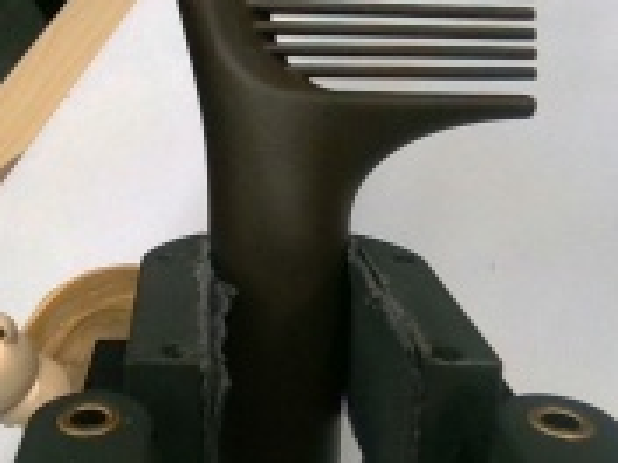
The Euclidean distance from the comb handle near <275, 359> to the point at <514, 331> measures 0.214 m.
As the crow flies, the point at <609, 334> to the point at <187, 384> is 0.239 m.
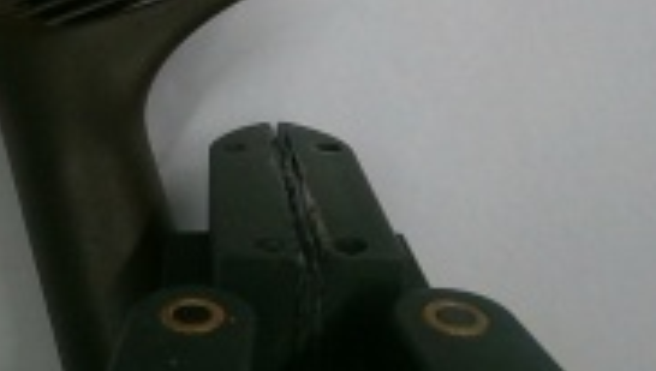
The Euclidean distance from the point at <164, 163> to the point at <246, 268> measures 0.030 m.
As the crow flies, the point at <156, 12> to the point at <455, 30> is 0.055 m.
